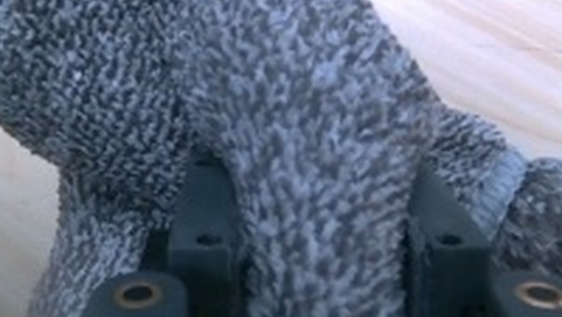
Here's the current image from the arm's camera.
Which object has the greater depth, the spot at (504, 200) or the grey cloth at pixel (245, 91)?

The spot at (504, 200)

distance camera the spot at (82, 68)

0.10 metres

What distance separates the spot at (375, 74) from the camera?

0.08 metres

Determine whether the spot at (332, 208) is positioned at a distance of less than 0.04 metres from the camera. Return a boolean.

False

In this picture, how far from the camera is the spot at (332, 21)?

0.08 metres

Can you measure the spot at (355, 315) to the grey cloth at pixel (245, 91)?

0.03 metres

Tell me the distance between the camera and the spot at (355, 315).

0.08 metres

How far do you reckon the spot at (375, 74) is from the spot at (332, 21)?

0.01 metres

